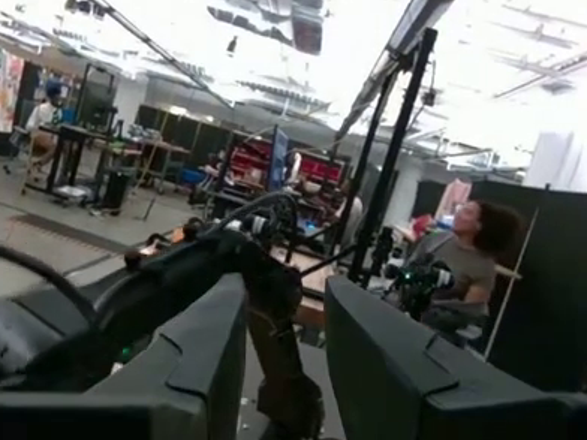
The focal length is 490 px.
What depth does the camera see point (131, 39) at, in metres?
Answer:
Around 5.467 metres.
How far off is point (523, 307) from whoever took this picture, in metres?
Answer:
About 3.719 metres from the camera.
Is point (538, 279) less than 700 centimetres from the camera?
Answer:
yes
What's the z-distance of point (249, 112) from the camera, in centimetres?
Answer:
It's 572.6 centimetres away.
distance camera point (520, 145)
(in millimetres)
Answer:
It's 5082 millimetres away.
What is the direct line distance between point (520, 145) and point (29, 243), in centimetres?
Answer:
Roughly 471.0 centimetres in a straight line.
